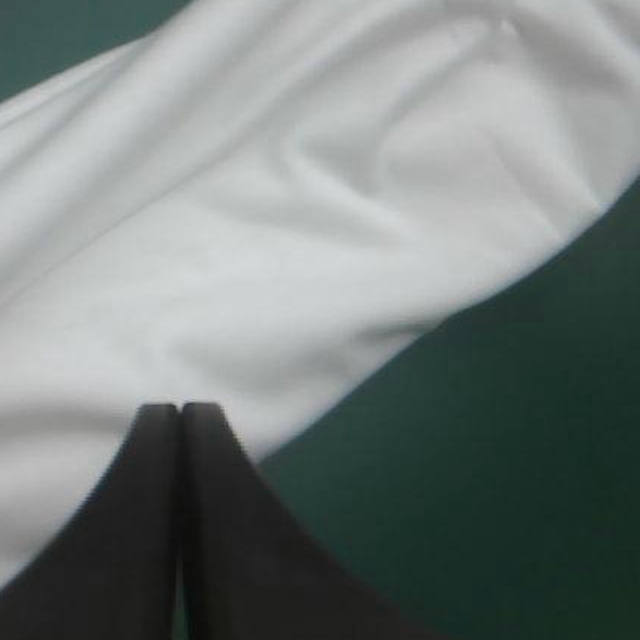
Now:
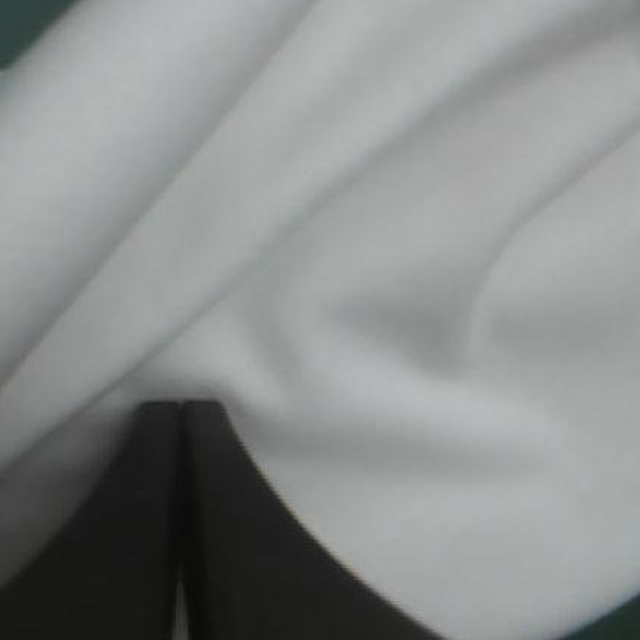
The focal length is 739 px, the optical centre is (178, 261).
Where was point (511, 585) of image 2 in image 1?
[392, 316]
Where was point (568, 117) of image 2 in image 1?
[408, 83]
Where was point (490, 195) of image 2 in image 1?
[371, 114]
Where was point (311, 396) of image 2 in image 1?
[283, 197]
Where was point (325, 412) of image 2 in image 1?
[291, 205]
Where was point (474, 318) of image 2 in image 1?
[365, 173]
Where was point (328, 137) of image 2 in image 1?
[291, 79]
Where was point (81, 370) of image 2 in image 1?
[176, 168]
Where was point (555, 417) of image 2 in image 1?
[412, 231]
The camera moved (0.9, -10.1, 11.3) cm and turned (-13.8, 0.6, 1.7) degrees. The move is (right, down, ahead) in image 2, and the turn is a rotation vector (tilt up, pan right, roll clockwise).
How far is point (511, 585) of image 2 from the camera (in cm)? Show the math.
Same point in image 1: (392, 316)
Lens distortion: small
Without the rotation = (392, 316) rotated by (13.8, -0.6, -1.7) degrees = (385, 131)
Shift in y = 131 − 585 = -454 px
Pixels from centre = 131 − 261 = -130 px
Depth = (focal length × move down − pixels from centre × move ahead) / shift = (739 × (-10.1) − (-130) × 11.3) / (-454) = (-7463.9 − (-1469)) / (-454) = -5994.9 / (-454) = 13.2 cm
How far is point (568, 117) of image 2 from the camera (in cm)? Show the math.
Same point in image 1: (408, 83)
Lens distortion: small
Without the rotation = (408, 83) rotated by (13.8, -0.6, -1.7) degrees = (412, -128)
Shift in y = -128 − 117 = -245 px
Pixels from centre = -128 − 261 = -389 px
Depth = (focal length × move down − pixels from centre × move ahead) / shift = (739 × (-10.1) − (-389) × 11.3) / (-245) = (-7463.9 − (-4395.7)) / (-245) = -3068.2 / (-245) = 12.5 cm
